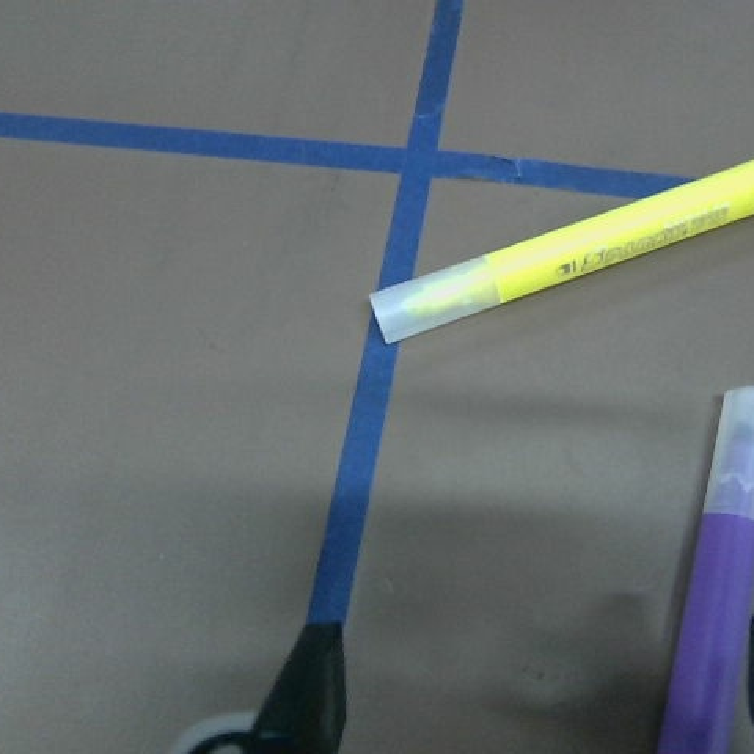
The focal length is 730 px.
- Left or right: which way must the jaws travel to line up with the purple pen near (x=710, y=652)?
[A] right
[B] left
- [A] right
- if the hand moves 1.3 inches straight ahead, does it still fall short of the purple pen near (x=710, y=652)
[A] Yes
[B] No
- [B] No
